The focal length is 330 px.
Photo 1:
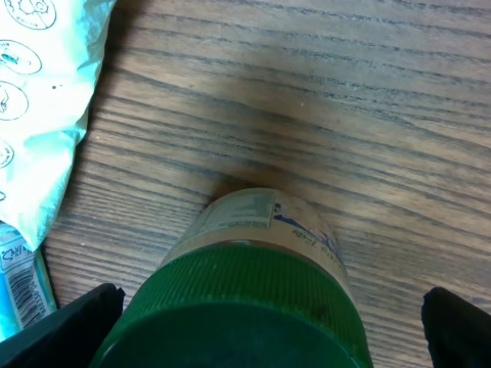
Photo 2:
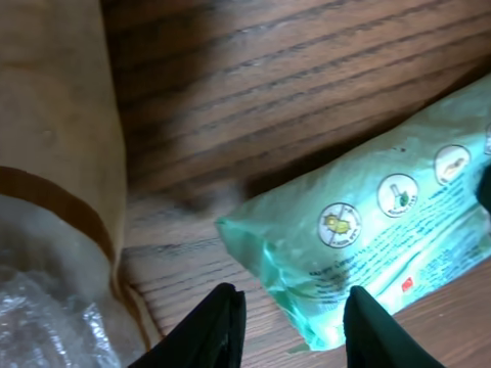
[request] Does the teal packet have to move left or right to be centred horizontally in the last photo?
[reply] Left
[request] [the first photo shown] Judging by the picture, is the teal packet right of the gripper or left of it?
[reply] Left
